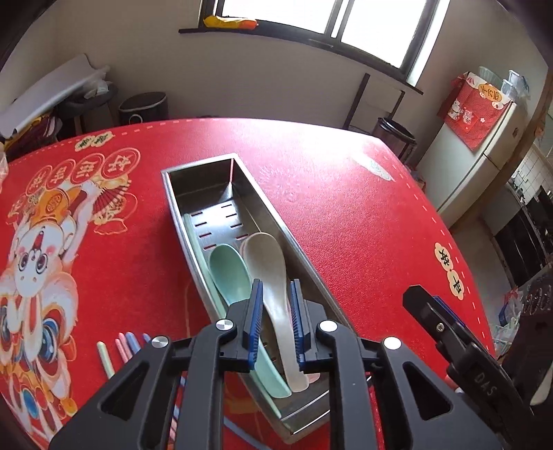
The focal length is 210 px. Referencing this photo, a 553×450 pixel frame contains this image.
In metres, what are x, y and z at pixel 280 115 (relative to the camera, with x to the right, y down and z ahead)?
(0.034, -0.659, 1.099)

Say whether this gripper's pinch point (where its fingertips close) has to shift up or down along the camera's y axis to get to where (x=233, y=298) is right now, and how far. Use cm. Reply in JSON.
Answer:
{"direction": "down", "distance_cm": 2.5}

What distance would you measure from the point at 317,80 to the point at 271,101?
11.39 inches

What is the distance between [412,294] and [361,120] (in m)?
1.429

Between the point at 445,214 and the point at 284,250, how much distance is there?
70.00 inches

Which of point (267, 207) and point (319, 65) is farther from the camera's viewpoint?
point (319, 65)

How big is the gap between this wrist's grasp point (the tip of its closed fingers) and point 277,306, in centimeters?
5.2

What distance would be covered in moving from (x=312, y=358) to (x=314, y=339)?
11 millimetres

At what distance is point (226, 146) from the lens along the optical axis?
330 millimetres

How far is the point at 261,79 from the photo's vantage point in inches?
35.35

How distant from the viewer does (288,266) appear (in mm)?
200

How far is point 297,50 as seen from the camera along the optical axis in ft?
2.593

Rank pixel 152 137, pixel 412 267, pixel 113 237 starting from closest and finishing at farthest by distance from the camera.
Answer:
pixel 113 237 < pixel 412 267 < pixel 152 137

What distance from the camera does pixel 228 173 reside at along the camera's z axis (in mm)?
267

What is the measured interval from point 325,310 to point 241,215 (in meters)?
0.145

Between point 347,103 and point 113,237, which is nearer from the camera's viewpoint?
point 113,237

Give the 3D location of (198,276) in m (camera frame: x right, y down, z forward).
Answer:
(-0.058, 0.035, 0.154)

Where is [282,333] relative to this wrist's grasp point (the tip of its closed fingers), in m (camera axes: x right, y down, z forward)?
(0.007, 0.049, 0.028)

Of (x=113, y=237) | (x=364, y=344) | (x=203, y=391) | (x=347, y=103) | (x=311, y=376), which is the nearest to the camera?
(x=203, y=391)

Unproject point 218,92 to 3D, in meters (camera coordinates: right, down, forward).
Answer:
(-0.289, -0.706, 0.905)

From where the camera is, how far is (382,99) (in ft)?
3.566

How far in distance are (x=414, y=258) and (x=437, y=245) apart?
0.090 m

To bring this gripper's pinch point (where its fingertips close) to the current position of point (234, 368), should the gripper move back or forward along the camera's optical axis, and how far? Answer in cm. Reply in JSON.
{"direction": "back", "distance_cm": 6.7}

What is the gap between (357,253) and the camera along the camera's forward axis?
0.253 m

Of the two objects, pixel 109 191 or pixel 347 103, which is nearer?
pixel 109 191

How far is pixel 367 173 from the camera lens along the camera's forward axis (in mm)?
374

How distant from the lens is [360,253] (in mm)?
255
